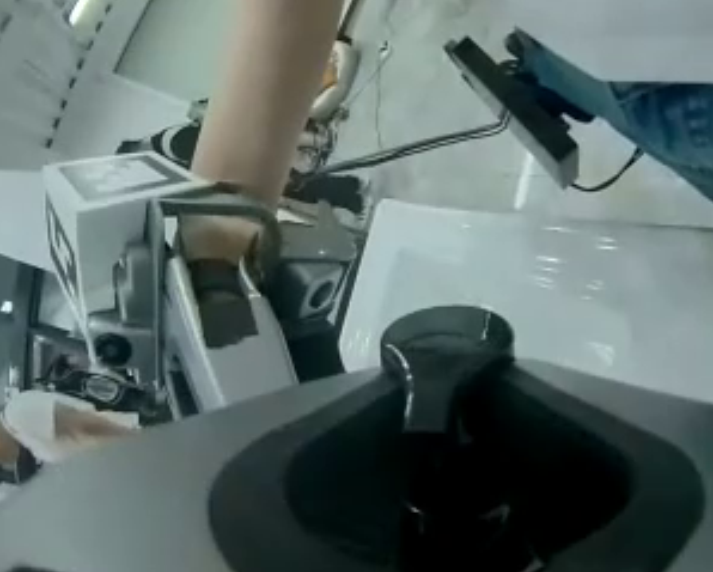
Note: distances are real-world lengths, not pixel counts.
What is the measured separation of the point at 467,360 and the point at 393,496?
1.70 inches

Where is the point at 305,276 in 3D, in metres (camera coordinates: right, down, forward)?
(-0.028, -0.005, 0.204)

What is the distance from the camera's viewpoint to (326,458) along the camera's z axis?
80 millimetres

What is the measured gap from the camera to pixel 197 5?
368.5 centimetres

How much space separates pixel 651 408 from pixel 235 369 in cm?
12.7

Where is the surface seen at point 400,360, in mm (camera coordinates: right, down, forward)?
(12, 21, 104)

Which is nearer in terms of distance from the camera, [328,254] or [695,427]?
[695,427]

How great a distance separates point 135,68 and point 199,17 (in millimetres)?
1032

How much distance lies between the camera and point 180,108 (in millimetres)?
4015

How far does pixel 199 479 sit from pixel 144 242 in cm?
13.0

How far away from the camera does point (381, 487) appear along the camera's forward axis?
0.095 meters

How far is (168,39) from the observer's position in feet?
12.240

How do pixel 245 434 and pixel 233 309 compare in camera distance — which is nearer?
pixel 245 434

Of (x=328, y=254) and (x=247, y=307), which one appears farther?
(x=328, y=254)

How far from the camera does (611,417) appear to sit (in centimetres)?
6.5

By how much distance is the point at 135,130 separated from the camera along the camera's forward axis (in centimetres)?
389.2

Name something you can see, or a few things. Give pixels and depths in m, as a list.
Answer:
- dark soap dispenser [451, 393]: 0.094 m

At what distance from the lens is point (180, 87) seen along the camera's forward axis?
13.122 ft
